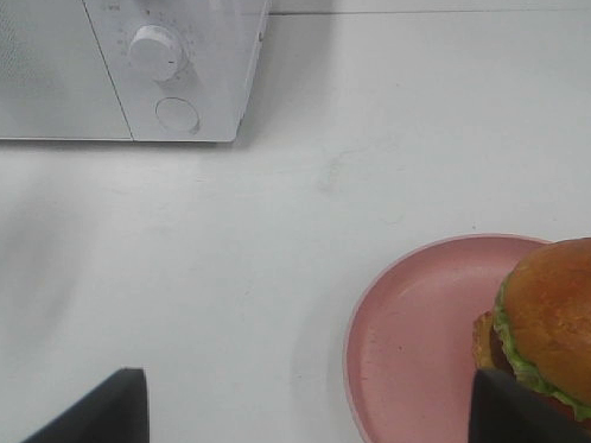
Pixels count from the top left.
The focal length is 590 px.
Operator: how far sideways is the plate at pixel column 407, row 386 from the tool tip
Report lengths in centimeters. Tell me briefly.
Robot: Something like 6.5 centimeters right.
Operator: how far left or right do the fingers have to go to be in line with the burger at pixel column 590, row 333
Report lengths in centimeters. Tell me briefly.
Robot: Looks like 13.4 centimeters right.
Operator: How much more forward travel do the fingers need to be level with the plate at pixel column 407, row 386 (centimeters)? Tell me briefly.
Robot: 21.9 centimeters from the fingertips.
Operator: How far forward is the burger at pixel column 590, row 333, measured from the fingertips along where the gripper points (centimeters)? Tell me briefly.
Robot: About 14.5 centimeters.
